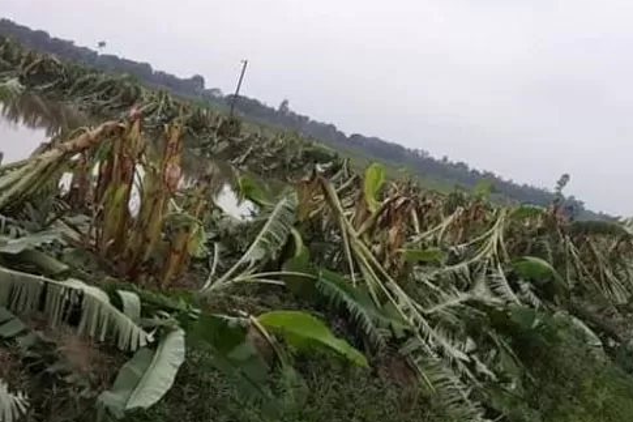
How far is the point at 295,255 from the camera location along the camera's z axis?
4837 mm

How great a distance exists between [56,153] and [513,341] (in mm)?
3606

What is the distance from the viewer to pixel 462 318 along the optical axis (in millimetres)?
5507

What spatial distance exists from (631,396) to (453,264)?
6.23ft

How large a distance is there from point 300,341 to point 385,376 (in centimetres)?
92

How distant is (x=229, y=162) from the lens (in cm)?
1635

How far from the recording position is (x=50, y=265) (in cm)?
320

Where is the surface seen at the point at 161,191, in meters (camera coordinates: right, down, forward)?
(-0.73, -0.09, 3.89)

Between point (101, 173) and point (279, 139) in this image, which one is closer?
point (101, 173)

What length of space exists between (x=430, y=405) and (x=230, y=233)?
5.91 feet

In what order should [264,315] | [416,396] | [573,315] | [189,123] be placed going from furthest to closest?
[189,123] → [573,315] → [416,396] → [264,315]

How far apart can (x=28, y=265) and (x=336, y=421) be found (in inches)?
57.5

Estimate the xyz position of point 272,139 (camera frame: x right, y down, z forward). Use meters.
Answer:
(-0.97, -1.58, 18.04)

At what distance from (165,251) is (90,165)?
0.65 meters

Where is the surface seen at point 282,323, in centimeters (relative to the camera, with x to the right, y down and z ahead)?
(-15, 49, 356)

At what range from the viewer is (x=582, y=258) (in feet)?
31.6

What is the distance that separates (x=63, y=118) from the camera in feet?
48.8

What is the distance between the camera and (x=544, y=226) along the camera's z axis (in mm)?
9150

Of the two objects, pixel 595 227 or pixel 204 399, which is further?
pixel 595 227

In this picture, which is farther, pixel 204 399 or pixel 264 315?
pixel 264 315

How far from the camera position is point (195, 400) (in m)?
2.99

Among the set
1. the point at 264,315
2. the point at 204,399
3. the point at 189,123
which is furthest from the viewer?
the point at 189,123

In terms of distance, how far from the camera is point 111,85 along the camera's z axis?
1876 centimetres
